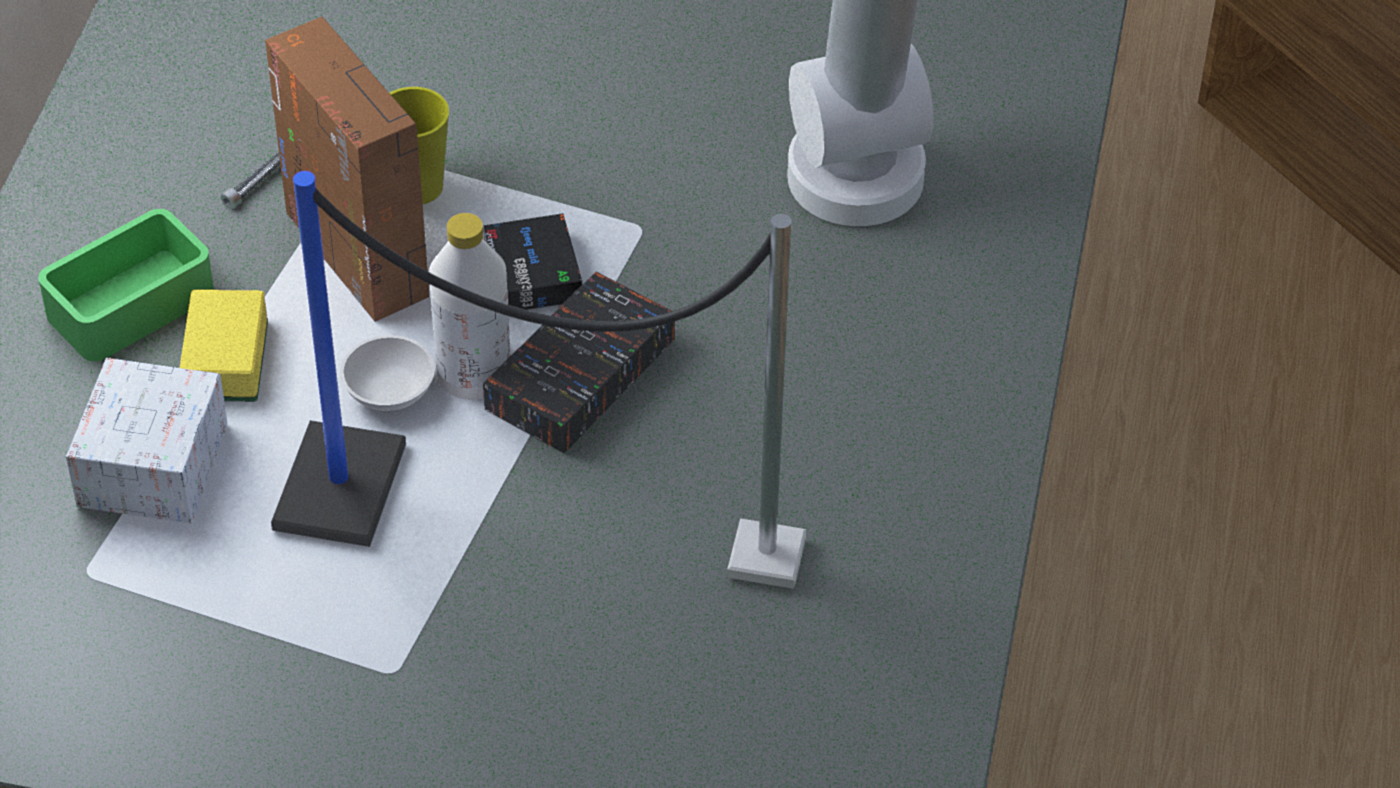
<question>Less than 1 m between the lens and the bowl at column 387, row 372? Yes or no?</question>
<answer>No.</answer>
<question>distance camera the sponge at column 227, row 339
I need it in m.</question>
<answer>Around 2.72 m.</answer>
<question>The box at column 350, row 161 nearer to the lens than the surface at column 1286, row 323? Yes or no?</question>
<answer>Yes.</answer>
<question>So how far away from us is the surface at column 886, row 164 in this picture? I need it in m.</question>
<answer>Around 2.87 m.</answer>
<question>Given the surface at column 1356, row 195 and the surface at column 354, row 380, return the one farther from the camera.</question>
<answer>The surface at column 1356, row 195.</answer>
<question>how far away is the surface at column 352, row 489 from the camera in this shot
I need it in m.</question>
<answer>Around 2.64 m.</answer>
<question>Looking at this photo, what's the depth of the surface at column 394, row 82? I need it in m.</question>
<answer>Around 3.00 m.</answer>
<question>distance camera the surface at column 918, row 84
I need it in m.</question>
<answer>Around 2.81 m.</answer>
